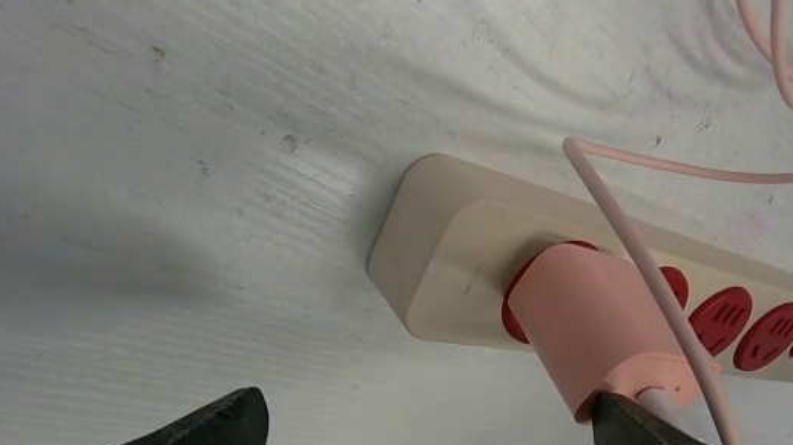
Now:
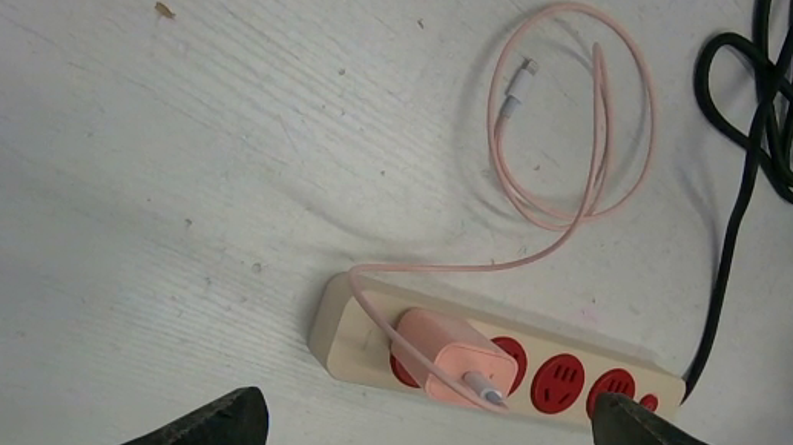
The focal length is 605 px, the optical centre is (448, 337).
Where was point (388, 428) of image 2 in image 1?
[467, 373]
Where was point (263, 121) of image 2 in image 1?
out of view
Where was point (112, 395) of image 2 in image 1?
[53, 350]
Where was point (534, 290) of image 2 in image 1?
[700, 185]
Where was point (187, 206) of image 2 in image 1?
[154, 19]
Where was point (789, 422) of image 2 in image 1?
out of view
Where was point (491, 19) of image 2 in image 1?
out of view
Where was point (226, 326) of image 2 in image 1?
[236, 241]
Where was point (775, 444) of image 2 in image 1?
out of view
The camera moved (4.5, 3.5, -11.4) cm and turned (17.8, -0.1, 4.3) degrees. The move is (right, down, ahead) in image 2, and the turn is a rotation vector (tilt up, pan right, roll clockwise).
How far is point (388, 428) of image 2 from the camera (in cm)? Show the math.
Same point in image 1: (467, 373)
Lens distortion: small
With the camera's turn undone = (467, 373) rotated by (-17.8, 0.1, -4.3) degrees = (480, 570)
Disparity in y = 570 - 428 = 142 px
Pixels from centre = 570 - 337 = 233 px
Depth = (focal length * move down - pixels from centre * move ahead) / disparity = (605 * 3.5 - 233 * (-11.4)) / 142 = (2117.5 - (-2656.2)) / 142 = 4773.7 / 142 = 33.6 cm
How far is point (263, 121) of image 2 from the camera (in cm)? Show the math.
Same point in image 1: out of view, so can't triangulate
Estimated depth ≈ 25.5 cm
